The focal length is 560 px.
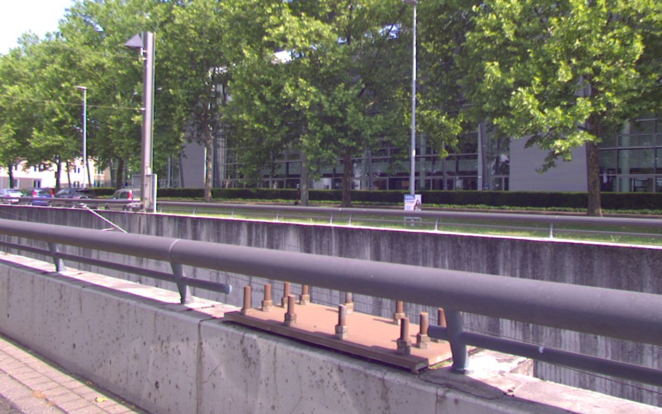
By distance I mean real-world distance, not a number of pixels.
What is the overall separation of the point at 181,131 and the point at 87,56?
1090 cm

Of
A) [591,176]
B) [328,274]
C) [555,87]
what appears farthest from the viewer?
[591,176]

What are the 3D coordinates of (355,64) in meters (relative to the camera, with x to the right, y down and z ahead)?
(1.24, -6.91, 27.44)

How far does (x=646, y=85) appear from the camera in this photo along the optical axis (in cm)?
1625

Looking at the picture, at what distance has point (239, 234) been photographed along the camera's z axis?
1561 cm

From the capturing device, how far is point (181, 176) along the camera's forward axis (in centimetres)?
7910

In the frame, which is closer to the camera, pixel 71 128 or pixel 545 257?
pixel 545 257

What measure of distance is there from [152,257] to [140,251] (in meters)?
0.80

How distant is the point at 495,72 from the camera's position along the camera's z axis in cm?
2113

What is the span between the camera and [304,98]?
2623cm

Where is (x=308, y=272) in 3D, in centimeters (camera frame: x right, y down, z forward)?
(-52, 154, 1361)

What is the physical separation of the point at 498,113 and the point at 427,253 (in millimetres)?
11230

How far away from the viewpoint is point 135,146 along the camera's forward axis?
4046cm

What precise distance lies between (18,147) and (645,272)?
62.3 meters

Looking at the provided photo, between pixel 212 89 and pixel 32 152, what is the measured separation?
2837 centimetres

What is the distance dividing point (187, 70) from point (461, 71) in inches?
837

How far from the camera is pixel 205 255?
54.8 feet

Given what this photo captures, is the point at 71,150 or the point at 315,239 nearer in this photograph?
the point at 315,239

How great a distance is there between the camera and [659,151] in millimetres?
44279

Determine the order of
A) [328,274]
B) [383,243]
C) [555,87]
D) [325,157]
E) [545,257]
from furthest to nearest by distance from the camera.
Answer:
1. [325,157]
2. [555,87]
3. [328,274]
4. [383,243]
5. [545,257]

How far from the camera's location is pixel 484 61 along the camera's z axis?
21501 mm

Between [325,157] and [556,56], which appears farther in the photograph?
[325,157]

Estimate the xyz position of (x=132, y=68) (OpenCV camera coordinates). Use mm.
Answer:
(-15615, -10607, 44006)
